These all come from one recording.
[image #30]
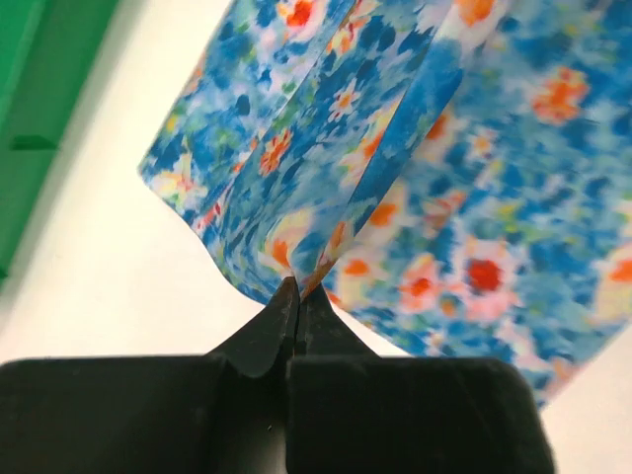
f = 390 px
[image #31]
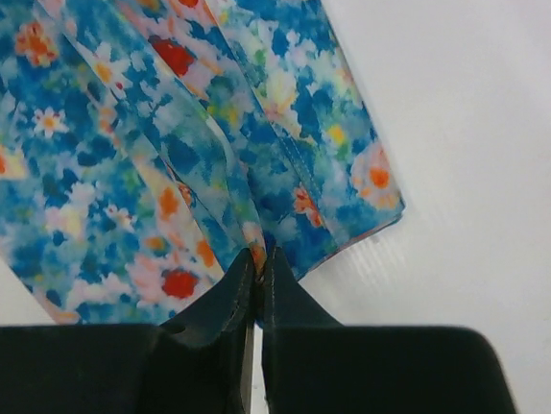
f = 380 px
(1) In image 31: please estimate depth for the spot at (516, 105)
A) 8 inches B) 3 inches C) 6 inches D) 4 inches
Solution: A
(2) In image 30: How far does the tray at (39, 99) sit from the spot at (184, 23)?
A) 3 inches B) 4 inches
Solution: B
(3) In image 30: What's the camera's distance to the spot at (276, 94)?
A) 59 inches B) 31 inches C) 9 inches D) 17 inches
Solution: C
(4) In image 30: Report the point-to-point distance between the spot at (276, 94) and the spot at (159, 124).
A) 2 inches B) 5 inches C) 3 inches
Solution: C
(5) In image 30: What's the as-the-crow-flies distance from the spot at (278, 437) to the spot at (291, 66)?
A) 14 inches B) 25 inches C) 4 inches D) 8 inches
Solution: D
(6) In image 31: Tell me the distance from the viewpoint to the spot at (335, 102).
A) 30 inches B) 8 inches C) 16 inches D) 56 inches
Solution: B
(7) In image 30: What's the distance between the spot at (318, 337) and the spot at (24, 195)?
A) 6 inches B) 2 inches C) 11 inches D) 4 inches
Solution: C
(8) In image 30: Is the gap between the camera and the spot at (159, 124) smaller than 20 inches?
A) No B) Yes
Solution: B
